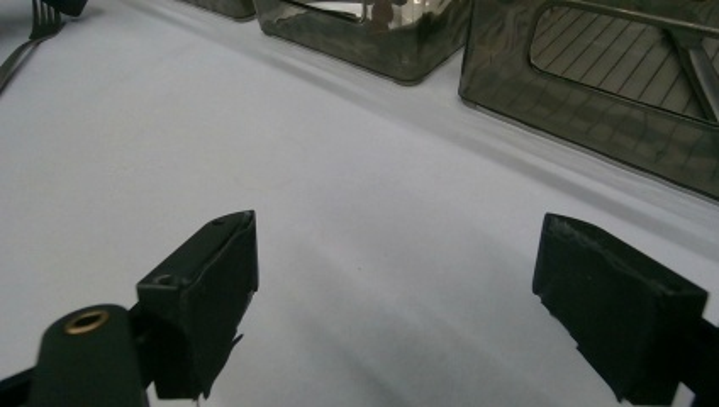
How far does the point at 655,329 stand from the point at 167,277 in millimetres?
83

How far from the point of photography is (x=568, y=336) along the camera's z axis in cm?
12.0

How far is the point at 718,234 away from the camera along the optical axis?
137 millimetres

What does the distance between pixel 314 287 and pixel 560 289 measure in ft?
0.278

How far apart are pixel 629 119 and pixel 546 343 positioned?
0.101 m

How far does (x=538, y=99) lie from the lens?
0.572ft

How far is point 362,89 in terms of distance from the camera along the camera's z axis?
0.735 feet

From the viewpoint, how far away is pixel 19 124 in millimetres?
237

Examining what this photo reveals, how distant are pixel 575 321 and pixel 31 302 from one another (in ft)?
0.635

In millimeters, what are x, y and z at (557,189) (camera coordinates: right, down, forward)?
(86, -6, 160)

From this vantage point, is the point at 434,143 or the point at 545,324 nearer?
the point at 545,324

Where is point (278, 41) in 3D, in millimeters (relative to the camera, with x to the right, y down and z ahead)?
(-60, -122, 277)

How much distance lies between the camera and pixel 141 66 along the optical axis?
0.272 meters

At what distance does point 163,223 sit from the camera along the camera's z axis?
0.169 meters

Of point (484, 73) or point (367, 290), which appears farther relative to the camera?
point (484, 73)

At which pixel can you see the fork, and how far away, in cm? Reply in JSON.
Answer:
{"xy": [38, 29], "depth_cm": 33.0}

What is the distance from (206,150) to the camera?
201 mm

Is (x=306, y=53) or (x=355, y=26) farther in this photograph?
(x=306, y=53)
